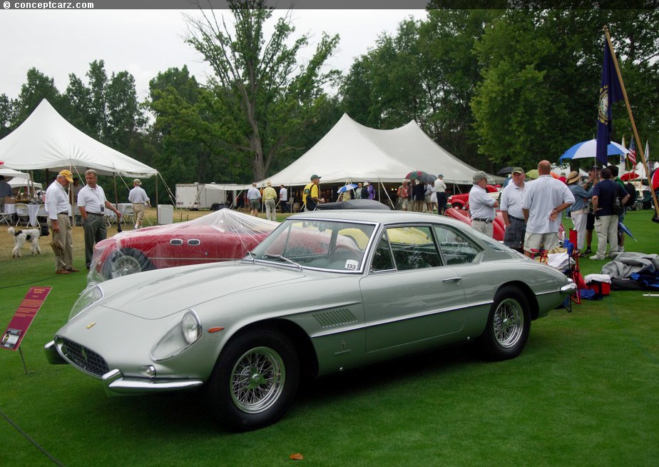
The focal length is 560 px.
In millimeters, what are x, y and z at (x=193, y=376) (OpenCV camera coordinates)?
(-822, 865, 3373)

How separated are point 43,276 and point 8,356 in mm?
5660

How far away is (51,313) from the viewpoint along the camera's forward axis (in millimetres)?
7301

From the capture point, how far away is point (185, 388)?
10.9 ft

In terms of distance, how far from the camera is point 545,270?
545 cm

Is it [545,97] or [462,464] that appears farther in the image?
[545,97]

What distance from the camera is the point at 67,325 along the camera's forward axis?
161 inches

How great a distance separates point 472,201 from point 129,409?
6514mm

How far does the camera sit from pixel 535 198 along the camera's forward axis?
775 cm

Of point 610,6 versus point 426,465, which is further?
point 610,6

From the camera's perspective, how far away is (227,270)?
14.7 ft

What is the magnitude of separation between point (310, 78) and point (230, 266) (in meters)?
36.5

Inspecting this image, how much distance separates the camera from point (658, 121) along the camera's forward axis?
30078mm

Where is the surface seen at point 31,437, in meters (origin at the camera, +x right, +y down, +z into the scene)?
(-1.95, 1.33, 3.64)

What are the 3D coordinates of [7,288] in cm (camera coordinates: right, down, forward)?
(-542, 93, 938)

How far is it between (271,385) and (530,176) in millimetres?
8317

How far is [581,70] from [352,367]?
102 feet

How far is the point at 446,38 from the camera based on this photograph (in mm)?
43188

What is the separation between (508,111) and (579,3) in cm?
627

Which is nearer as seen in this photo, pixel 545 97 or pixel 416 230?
pixel 416 230

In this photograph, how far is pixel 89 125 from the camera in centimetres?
7056

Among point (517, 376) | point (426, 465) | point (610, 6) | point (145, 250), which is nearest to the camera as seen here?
point (426, 465)

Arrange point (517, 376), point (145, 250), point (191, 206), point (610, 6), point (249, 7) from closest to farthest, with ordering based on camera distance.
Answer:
point (517, 376) → point (145, 250) → point (610, 6) → point (249, 7) → point (191, 206)
